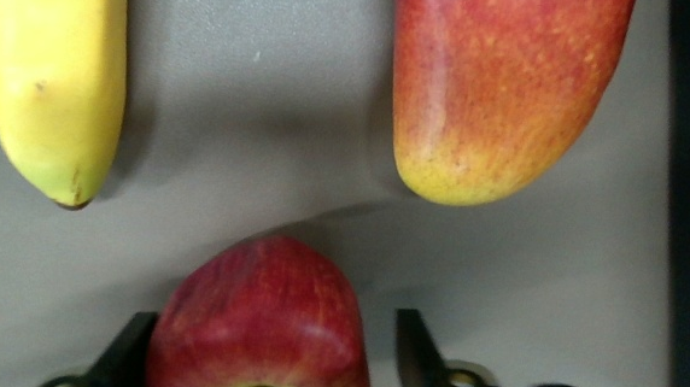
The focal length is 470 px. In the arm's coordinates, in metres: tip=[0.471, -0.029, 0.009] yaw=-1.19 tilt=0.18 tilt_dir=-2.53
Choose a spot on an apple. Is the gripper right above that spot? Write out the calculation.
Apple: pixel (261, 339)
Where the gripper would land: (279, 326)
Gap right in the image ≈ -0.004 m
Gap up in the image ≈ 0.023 m (measured parallel to the ground, though from here the point appears below the landing spot)
Image right, in the arm's axes = (cos(yaw), sin(yaw)) = (cos(-1.19), sin(-1.19)) = (0.372, -0.928)
Image up, in the arm's axes = (-sin(yaw), cos(yaw)) = (0.928, 0.372)
Move = gap right × image right + gap up × image up = -0.004 × (0.372, -0.928) + 0.023 × (0.928, 0.372) = (0.020, 0.012) m
New position = tip + move = (0.471, -0.029) + (0.020, 0.012) = (0.491, -0.017) m
Length of the move = √(0.020² + 0.012²) = 0.023 m
Lined up (within 0.02 m)? 0.023 ≥ 0.02, so no
